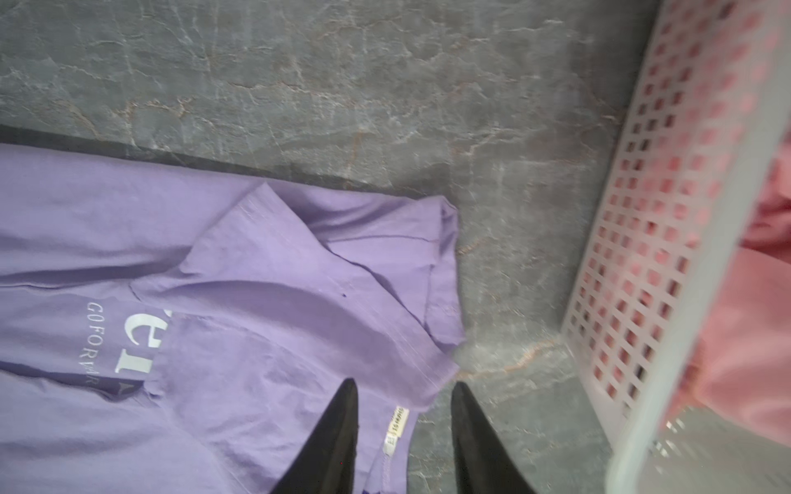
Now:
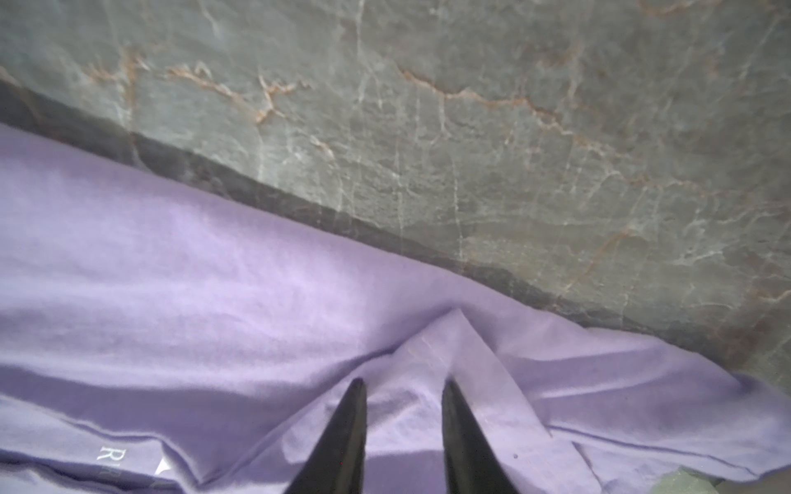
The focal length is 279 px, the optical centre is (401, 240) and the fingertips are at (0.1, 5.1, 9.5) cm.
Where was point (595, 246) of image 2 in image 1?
[349, 142]
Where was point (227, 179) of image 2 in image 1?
[171, 145]
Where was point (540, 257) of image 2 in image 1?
[325, 154]
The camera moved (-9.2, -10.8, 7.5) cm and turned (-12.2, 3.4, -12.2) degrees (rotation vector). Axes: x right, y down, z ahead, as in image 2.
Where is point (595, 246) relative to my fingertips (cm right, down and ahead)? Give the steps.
In image 1: (349, 142)
Lens distortion: small
Corrected for the turn = (349, 142) rotated by (12.2, -3.4, 12.2) degrees = (356, 55)
Disparity in x = 356 - 595 = -239 px
Pixels from centre = 356 - 401 = -45 px
Depth = (focal length * move right - pixels from centre * move ahead) / disparity = (279 * (-9.2) - (-45) * 7.5) / (-239) = (-2566.8 - (-337.5)) / (-239) = -2229.3 / (-239) = 9.3 cm
Right of the camera = (x - centre x) * depth / focal length = (595 - 401) * 9.3 / 279 = 6.5 cm
Down from the camera = (y - centre y) * depth / focal length = (246 - 240) * 9.3 / 279 = 0.2 cm
Offset = (right, down, depth) - fingertips = (6.5, 0.2, 9.3) - (0.1, 5.1, 9.5) = (6.4, -4.9, -0.2) cm
Between the fingers? no
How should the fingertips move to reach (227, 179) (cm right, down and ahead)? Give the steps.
In image 1: (171, 145)
Lens distortion: small, but non-square pixels can throw off triangulation
Estimated depth ~ 7.6 cm
Right of the camera ~ -4.8 cm
Down from the camera ~ -1.5 cm
Offset = (right, down, depth) - fingertips = (-4.8, -1.5, 7.6) - (0.1, 5.1, 9.5) = (-4.9, -6.6, -1.9) cm
Between the fingers? no
